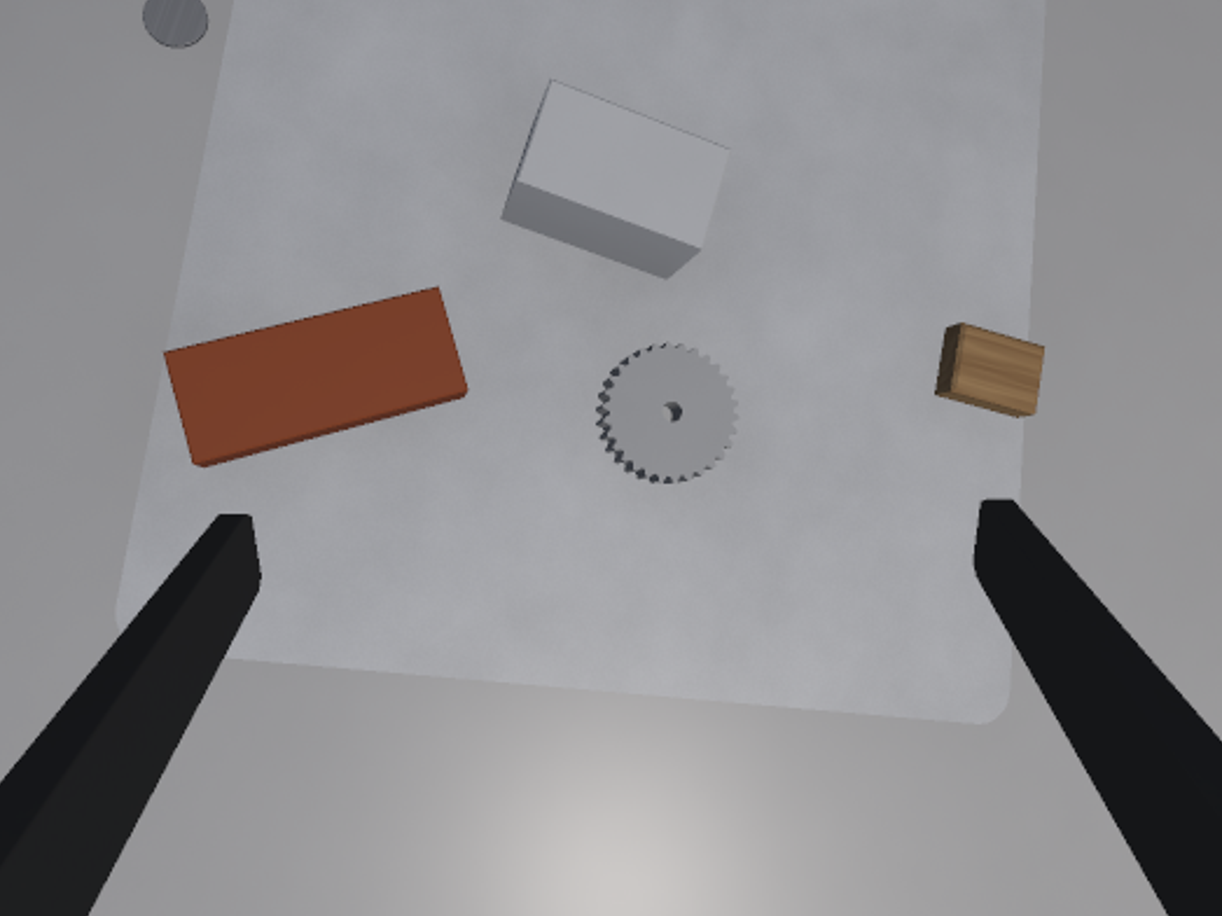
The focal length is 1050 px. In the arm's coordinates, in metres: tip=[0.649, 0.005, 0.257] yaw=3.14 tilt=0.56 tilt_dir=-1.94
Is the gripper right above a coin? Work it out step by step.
Coin: pixel (176, 17)
Where the gripper would land: (481, 533)
Offset right in the picture ≈ -0.092 m
Offset up in the picture ≈ 0.158 m
Picture right, in the arm's axes = (cos(yaw), sin(yaw)) = (cos(3.14), sin(3.14)) = (-1.000, 0.002)
Picture up, in the arm's axes = (-sin(yaw), cos(yaw)) = (-0.002, -1.000)
Move = offset right * picture right + offset up * picture up = -0.092 * (-1.000, 0.002) + 0.158 * (-0.002, -1.000) = (0.092, -0.158) m
Goal = tip + move = (0.649, 0.005) + (0.092, -0.158) = (0.741, -0.153) m
Distance to move = sqrt(0.092^2 + (-0.158)^2) = 0.183 m
Lined up (within 0.02 m)? 0.183 >= 0.02, so no
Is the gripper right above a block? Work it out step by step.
Block: pixel (314, 377)
Where the gripper would land: (481, 533)
Offset right in the picture ≈ -0.049 m
Offset up in the picture ≈ 0.045 m
Picture right, in the arm's axes = (cos(yaw), sin(yaw)) = (cos(3.14), sin(3.14)) = (-1.000, 0.002)
Picture up, in the arm's axes = (-sin(yaw), cos(yaw)) = (-0.002, -1.000)
Move = offset right * picture right + offset up * picture up = -0.049 * (-1.000, 0.002) + 0.045 * (-0.002, -1.000) = (0.049, -0.045) m
Goal = tip + move = (0.649, 0.005) + (0.049, -0.045) = (0.698, -0.040) m
Distance to move = sqrt(0.049^2 + (-0.045)^2) = 0.067 m
Lined up (within 0.02 m)? 0.067 >= 0.02, so no
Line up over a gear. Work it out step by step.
Gear: pixel (688, 405)
Where the gripper would land: (481, 533)
Offset right in the picture ≈ 0.063 m
Offset up in the picture ≈ 0.038 m
Picture right, in the arm's axes = (cos(yaw), sin(yaw)) = (cos(3.14), sin(3.14)) = (-1.000, 0.002)
Picture up, in the arm's axes = (-sin(yaw), cos(yaw)) = (-0.002, -1.000)
Move = offset right * picture right + offset up * picture up = 0.063 * (-1.000, 0.002) + 0.038 * (-0.002, -1.000) = (-0.063, -0.038) m
Goal = tip + move = (0.649, 0.005) + (-0.063, -0.038) = (0.586, -0.033) m
Distance to move = sqrt((-0.063)^2 + (-0.038)^2) = 0.074 m
Lined up already (within 0.02 m)? 0.074 >= 0.02, so no
